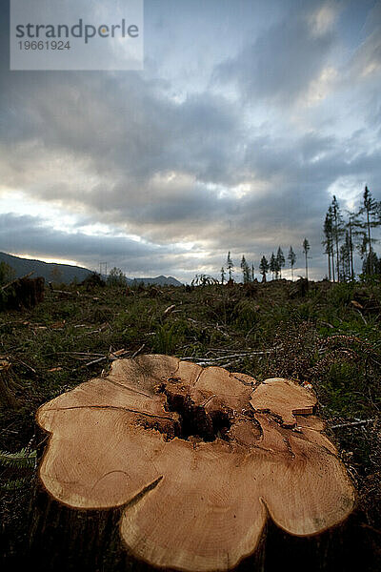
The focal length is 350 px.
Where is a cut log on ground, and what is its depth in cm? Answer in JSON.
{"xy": [194, 461], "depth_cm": 100.4}
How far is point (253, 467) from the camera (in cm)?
99.6
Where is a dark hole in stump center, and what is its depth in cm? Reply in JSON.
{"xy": [197, 418], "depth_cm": 128.0}
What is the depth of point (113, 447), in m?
1.05
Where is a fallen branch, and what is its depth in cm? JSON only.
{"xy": [352, 423], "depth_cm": 154.2}
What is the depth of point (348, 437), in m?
1.56
